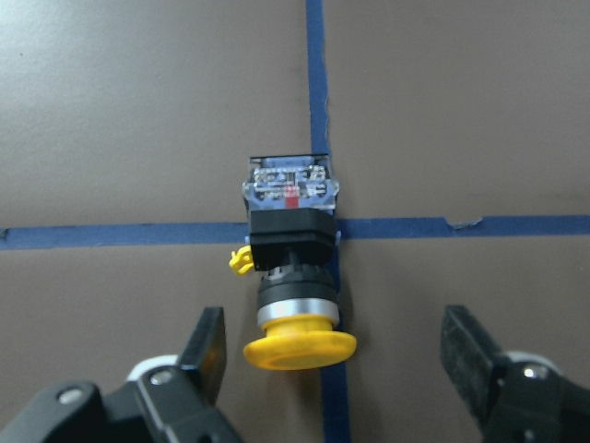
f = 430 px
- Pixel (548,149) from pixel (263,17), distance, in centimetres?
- Roughly 16.5 centimetres
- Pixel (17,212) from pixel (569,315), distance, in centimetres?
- Roughly 23.6 centimetres
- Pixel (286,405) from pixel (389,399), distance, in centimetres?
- Roughly 3.8 centimetres
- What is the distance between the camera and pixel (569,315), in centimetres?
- Roughly 17.4 centimetres
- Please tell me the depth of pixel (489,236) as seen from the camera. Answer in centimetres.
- Roughly 18.8 centimetres
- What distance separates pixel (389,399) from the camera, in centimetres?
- Roughly 15.9 centimetres
